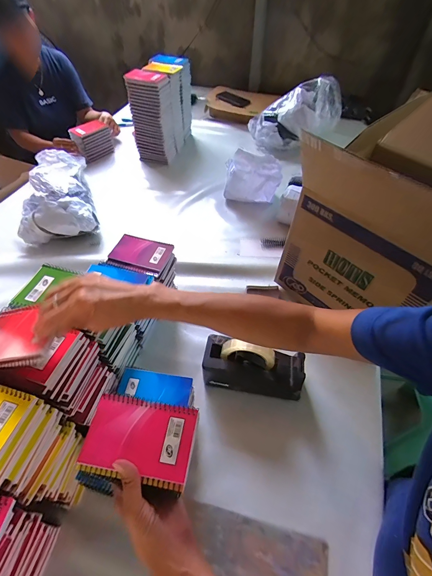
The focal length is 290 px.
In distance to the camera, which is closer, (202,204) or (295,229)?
(295,229)

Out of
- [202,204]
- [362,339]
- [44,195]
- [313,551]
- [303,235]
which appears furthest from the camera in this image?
[202,204]

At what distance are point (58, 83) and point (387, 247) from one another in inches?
66.73

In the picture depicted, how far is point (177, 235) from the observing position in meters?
1.243

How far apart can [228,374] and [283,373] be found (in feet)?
0.370

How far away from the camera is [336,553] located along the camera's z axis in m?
0.455

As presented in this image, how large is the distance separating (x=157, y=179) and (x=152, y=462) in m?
1.097

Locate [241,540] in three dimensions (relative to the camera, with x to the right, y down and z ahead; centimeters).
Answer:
(4.1, 41.1, 47.0)

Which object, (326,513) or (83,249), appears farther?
(83,249)

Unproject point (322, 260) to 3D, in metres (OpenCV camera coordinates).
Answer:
(0.228, -0.060, 0.621)

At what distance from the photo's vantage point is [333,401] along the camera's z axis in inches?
23.90

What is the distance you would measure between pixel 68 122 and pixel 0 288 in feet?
3.262

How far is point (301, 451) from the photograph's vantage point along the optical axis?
1.795 feet

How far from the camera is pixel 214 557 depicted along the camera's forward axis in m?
0.451

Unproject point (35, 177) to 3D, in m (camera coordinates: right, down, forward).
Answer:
(-0.555, -0.340, 0.888)

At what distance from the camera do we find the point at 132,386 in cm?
52.8

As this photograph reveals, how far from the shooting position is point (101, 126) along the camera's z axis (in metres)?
1.232

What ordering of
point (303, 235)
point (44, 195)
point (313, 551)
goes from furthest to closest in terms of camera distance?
point (44, 195)
point (303, 235)
point (313, 551)

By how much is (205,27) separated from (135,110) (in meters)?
1.062

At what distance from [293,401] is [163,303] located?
39.9 cm

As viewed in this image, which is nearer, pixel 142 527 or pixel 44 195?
pixel 142 527

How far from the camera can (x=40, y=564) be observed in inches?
17.05

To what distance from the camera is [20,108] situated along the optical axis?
4.231 feet
